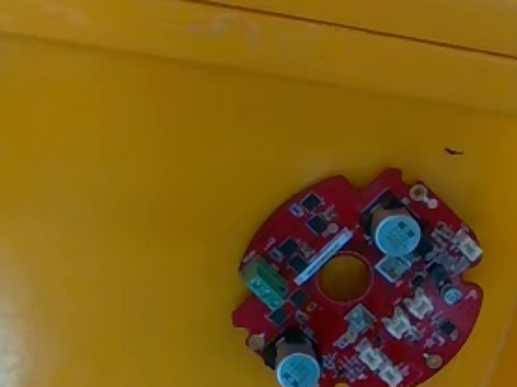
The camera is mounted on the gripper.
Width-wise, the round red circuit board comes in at 9 cm.
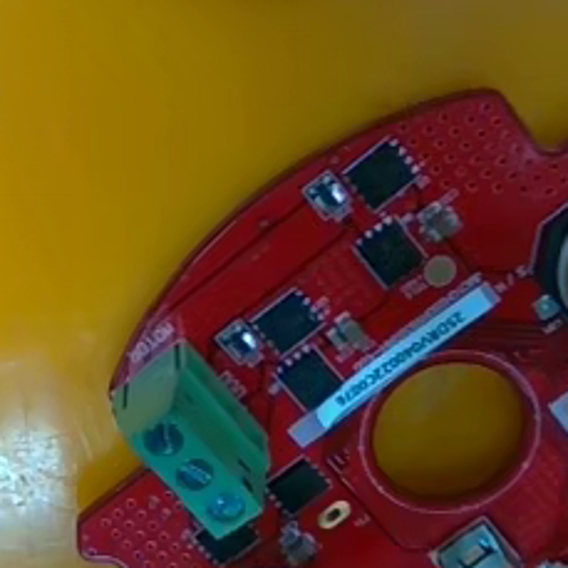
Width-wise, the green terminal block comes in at 2 cm.
